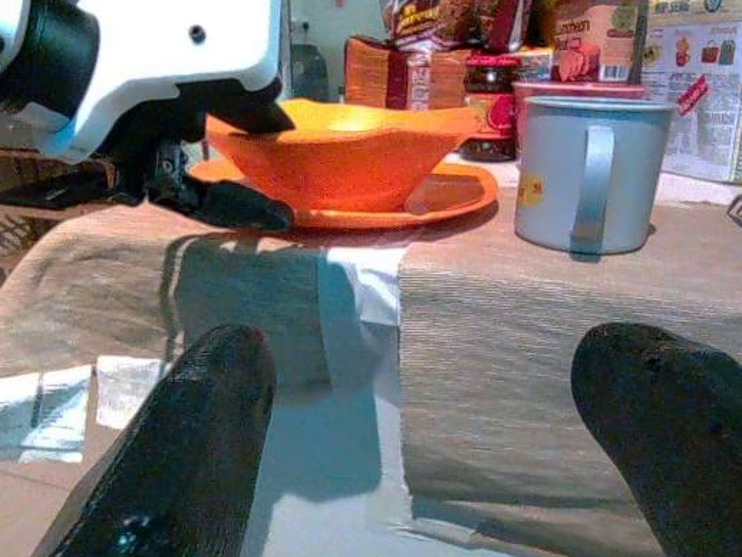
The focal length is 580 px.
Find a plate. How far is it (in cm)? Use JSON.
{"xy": [454, 191], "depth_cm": 40.8}
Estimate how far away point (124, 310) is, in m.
0.351
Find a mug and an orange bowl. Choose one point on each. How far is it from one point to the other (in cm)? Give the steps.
Mug: at (592, 162), depth ≈ 29.0 cm
Orange bowl: at (349, 157), depth ≈ 29.7 cm
Offset in the image plane ≈ 12.1 cm
Depth offset = 29.7 − 29.0 = 0.7 cm
Distance = √(offset in the image plane² + depth offset²) = √(12.1² + 0.7²) = 12.1 cm
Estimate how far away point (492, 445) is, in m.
0.313
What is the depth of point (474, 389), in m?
0.302
